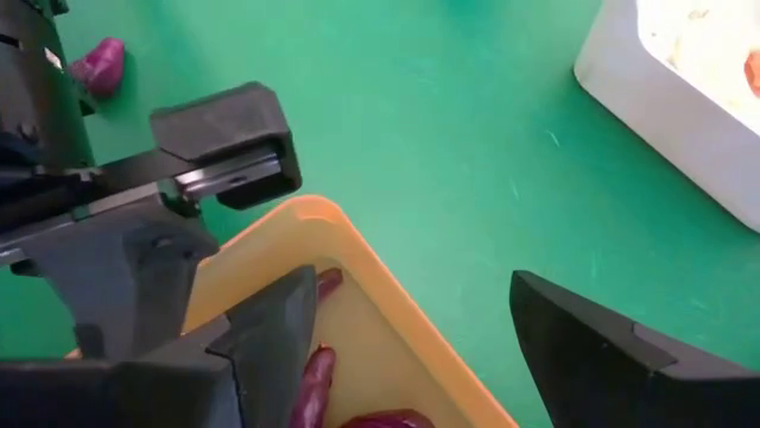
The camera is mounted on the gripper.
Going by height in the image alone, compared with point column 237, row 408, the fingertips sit higher.
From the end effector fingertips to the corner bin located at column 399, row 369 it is 11.9cm.
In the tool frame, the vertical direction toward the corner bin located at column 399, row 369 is down.
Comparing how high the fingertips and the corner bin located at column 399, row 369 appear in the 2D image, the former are higher.
